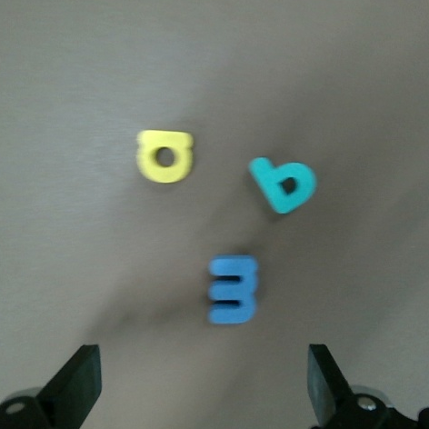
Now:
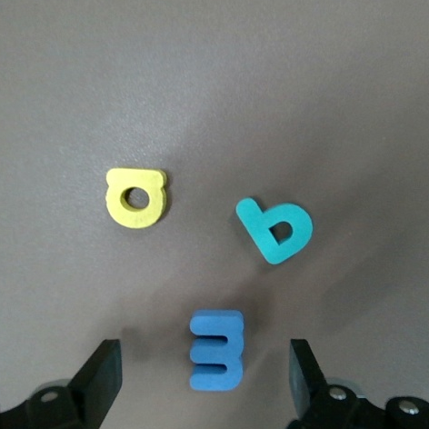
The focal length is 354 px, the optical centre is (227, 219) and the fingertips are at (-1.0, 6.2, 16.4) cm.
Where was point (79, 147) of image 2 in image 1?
[112, 112]
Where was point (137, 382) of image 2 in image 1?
[153, 331]
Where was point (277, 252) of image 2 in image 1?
[285, 203]
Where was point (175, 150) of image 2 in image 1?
[199, 115]
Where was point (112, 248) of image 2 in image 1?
[142, 202]
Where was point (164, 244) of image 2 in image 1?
[189, 197]
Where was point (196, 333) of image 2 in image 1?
[214, 274]
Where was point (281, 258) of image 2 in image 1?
[288, 208]
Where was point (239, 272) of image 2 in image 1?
[252, 220]
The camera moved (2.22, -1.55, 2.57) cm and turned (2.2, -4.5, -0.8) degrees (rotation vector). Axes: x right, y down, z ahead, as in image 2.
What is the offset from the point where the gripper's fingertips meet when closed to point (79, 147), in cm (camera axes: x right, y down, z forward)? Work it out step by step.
Match in image 1: (112, 112)
Lens distortion: small
Without the rotation = (112, 112) rotated by (-2.2, 4.5, 0.8) degrees = (144, 127)
Shift in x = 144 − 79 = 65 px
Pixels from centre = 144 − 227 = -83 px
Depth = (focal length × move right − pixels from centre × move ahead) ÷ shift = (354 × 2.22 − (-83) × 2.57) ÷ 65 = (785.88 − (-213.31)) ÷ 65 = 999.19 ÷ 65 = 15.4 cm
Right of the camera = (x − centre x) × depth ÷ focal length = (79 − 227) × 15.4 ÷ 354 = -6.4 cm
Down from the camera = (y − centre y) × depth ÷ focal length = (147 − 219) × 15.4 ÷ 354 = -3.1 cm
From the fingertips = (right, down, depth) − fingertips = (-6.4, -3.1, 15.4) − (-1.0, 6.2, 16.4) = (-5.4, -9.3, -1.0) cm
If I closed now, would that point be between the fingertips? no
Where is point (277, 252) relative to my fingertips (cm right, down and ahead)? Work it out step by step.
Match in image 1: (285, 203)
Lens distortion: small
Without the rotation = (285, 203) rotated by (-2.2, 4.5, 0.8) degrees = (314, 217)
Shift in x = 314 − 277 = 37 px
Pixels from centre = 314 − 227 = 87 px
Depth = (focal length × move right − pixels from centre × move ahead) ÷ shift = (354 × 2.22 − 87 × 2.57) ÷ 37 = (785.88 − 223.59) ÷ 37 = 562.29 ÷ 37 = 15.2 cm
Right of the camera = (x − centre x) × depth ÷ focal length = (277 − 227) × 15.2 ÷ 354 = 2.1 cm
Down from the camera = (y − centre y) × depth ÷ focal length = (252 − 219) × 15.2 ÷ 354 = 1.4 cm
From the fingertips = (right, down, depth) − fingertips = (2.1, 1.4, 15.2) − (-1.0, 6.2, 16.4) = (3.1, -4.8, -1.2) cm
If I closed now, would that point be between the fingertips? no
